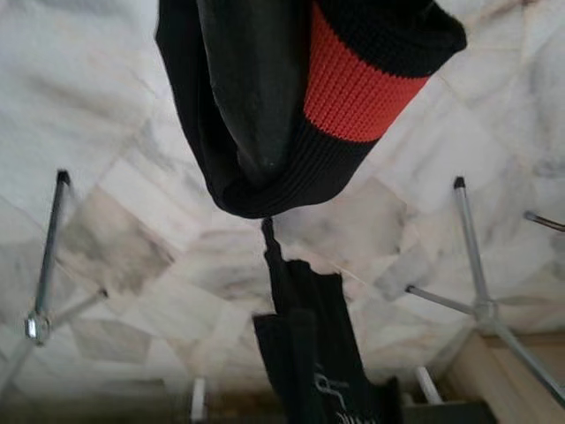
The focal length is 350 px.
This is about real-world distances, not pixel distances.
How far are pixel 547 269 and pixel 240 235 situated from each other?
1.10 m

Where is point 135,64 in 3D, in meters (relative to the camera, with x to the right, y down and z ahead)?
(-0.310, -0.325, 0.739)

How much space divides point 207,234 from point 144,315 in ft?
1.37

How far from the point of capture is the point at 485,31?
767 millimetres

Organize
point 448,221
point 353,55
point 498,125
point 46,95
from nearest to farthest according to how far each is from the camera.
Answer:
point 353,55 → point 46,95 → point 498,125 → point 448,221

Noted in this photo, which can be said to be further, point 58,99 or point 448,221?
point 448,221

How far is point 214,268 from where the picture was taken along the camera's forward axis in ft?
3.59

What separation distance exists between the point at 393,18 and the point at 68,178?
3.219 ft

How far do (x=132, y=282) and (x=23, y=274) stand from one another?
0.31 metres

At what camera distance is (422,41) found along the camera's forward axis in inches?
2.57

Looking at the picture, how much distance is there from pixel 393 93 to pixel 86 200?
3.279 feet

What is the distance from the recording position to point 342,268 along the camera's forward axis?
1.14 metres

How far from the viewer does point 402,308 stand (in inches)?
51.08

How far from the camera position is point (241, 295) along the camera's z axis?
1.18 metres

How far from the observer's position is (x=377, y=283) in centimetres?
120.4

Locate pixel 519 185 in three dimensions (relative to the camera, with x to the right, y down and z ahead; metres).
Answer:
(0.685, -0.097, 1.015)

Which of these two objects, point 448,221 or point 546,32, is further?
point 448,221

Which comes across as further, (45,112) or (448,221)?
(448,221)

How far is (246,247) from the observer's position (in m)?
1.06

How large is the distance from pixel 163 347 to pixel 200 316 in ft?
0.74

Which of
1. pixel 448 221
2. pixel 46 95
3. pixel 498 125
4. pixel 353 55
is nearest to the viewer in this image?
pixel 353 55

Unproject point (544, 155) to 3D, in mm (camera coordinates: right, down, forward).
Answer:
(720, -175, 964)

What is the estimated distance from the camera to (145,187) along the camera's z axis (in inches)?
35.82
